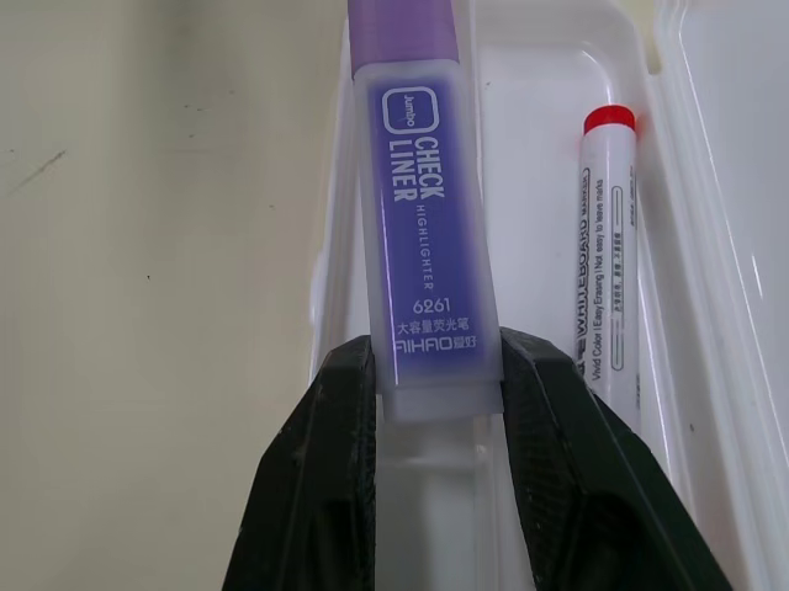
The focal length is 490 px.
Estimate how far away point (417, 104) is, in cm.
10.1
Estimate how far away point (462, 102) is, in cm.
10.3
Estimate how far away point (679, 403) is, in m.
0.13
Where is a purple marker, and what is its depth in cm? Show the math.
Location: (434, 320)
Edge pixels: (363, 213), (480, 199)
Apparent span = √((480 - 363)² + (213 - 199)²) = 118 px
True span ≈ 2.4 cm
Depth = focal length × true span / apparent span = 490 × 2.4 / 118 = 10.0 cm
